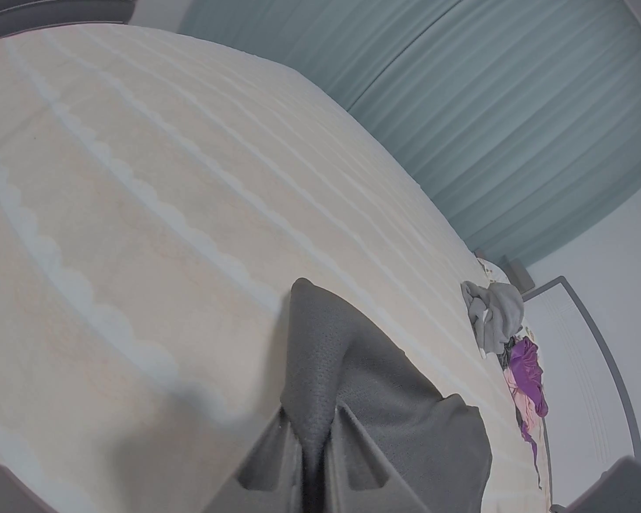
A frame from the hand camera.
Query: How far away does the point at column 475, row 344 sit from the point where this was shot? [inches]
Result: It's 15.6 in away.
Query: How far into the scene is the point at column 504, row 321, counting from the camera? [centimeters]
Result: Somewhere near 40.6 cm.
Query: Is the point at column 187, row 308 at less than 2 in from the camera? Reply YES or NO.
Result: NO
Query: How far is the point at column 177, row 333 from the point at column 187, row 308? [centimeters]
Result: My estimate is 1.6 cm.
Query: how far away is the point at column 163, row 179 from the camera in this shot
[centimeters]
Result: The point at column 163, row 179 sits about 14.9 cm away.
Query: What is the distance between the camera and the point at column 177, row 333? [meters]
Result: 0.101 m.
